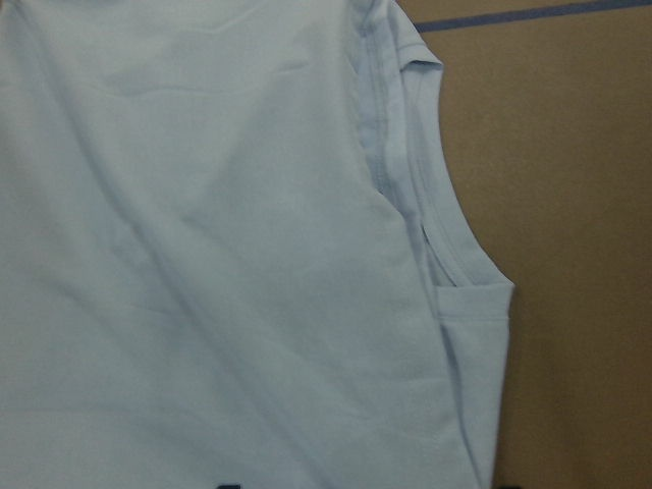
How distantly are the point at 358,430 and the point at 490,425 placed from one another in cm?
6.4

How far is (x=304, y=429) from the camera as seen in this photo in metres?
0.237

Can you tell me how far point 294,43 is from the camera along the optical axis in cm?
35.0

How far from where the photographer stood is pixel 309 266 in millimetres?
273

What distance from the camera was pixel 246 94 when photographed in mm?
337

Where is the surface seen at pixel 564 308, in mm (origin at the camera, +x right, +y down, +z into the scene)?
(124, 34, 246)

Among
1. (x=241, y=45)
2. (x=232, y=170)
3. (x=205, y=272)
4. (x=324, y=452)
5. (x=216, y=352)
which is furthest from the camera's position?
(x=241, y=45)

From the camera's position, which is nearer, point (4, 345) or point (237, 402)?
point (237, 402)

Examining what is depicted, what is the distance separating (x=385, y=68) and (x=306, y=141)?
0.258ft

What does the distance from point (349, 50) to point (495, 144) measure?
0.126 meters

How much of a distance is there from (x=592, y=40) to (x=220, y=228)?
0.912 ft

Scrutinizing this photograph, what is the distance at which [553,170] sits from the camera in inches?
11.03

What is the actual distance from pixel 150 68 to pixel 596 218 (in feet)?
1.065

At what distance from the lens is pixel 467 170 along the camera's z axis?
289 millimetres

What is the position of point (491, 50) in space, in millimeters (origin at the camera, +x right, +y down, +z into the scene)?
(114, -133, 326)

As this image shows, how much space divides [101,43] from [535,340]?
1.267 ft

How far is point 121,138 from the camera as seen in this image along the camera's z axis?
13.07 inches

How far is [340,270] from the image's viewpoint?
0.269 m

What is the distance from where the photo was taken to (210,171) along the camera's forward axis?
1.017 ft

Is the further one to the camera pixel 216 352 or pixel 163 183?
pixel 163 183

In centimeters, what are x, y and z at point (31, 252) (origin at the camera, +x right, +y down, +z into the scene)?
(-19.0, 0.6, 30.2)

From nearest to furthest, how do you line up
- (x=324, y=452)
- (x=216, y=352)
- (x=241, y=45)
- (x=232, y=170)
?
(x=324, y=452), (x=216, y=352), (x=232, y=170), (x=241, y=45)

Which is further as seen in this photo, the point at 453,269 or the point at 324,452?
the point at 453,269
